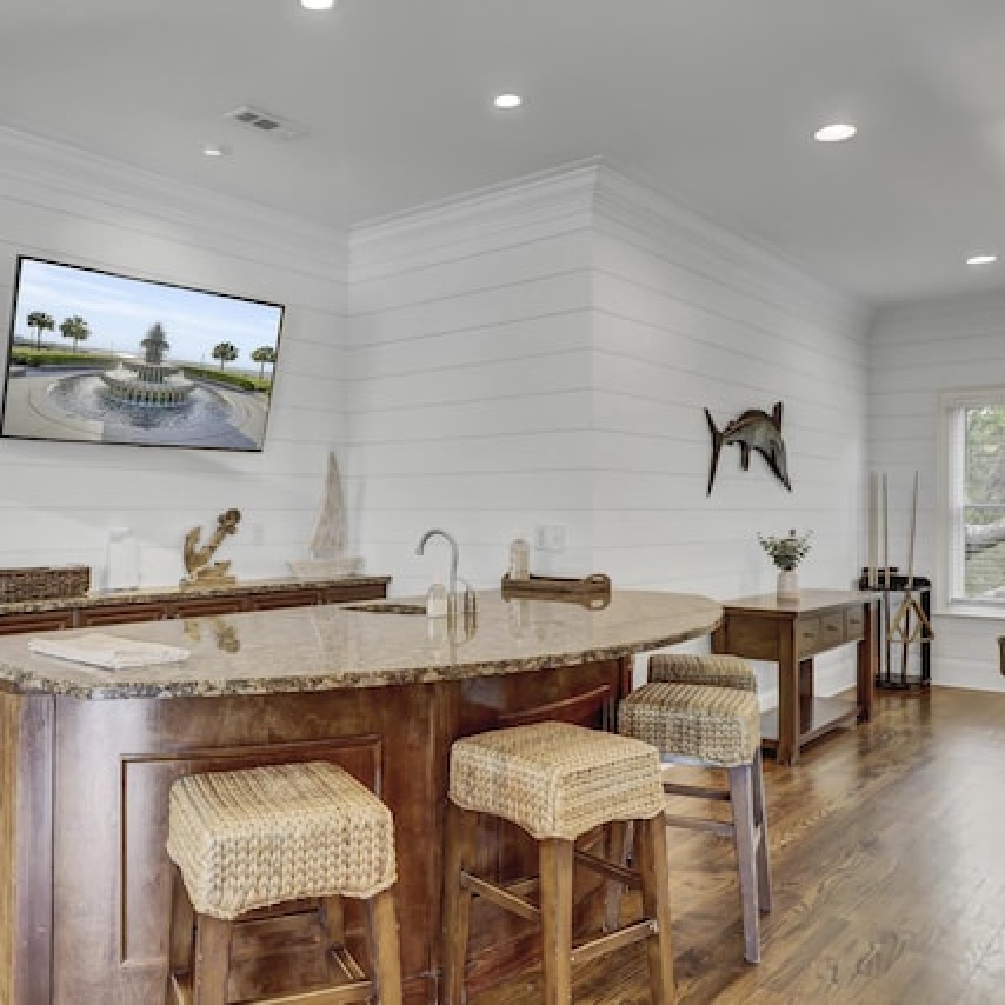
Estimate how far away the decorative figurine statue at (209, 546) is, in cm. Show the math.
Edges: (227, 509), (214, 584)
Real size: about 35.6 cm
Size in pixels = sqrt((227 - 214)^2 + (584 - 509)^2) = 76 px
Focal length: about 960 px
Depth = focal length * real size / size in pixels = 960 * 35.6 / 76 = 449.7 cm
